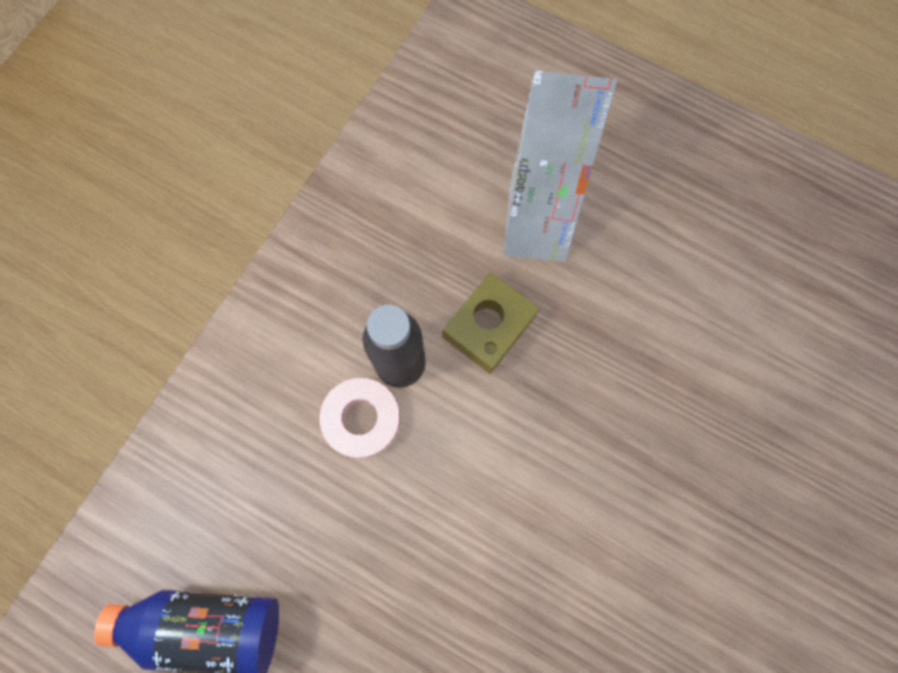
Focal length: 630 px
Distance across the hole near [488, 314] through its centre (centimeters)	2.8 centimeters
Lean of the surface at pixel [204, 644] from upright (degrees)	86°
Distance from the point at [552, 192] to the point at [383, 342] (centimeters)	20.6 centimeters
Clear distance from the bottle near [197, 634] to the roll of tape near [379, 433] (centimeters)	12.4 centimeters
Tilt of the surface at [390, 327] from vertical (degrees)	90°
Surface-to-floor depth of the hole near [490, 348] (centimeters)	0.7 centimeters
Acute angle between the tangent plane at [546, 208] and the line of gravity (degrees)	23°
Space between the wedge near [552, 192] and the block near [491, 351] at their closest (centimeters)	3.0 centimeters
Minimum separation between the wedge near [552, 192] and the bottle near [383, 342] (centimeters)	11.9 centimeters
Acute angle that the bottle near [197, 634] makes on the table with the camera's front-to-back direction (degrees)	88°
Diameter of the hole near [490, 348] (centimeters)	1.2 centimeters
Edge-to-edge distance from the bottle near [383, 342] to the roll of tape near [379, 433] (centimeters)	0.4 centimeters
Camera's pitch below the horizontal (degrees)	76°
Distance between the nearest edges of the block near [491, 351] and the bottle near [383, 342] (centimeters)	2.2 centimeters
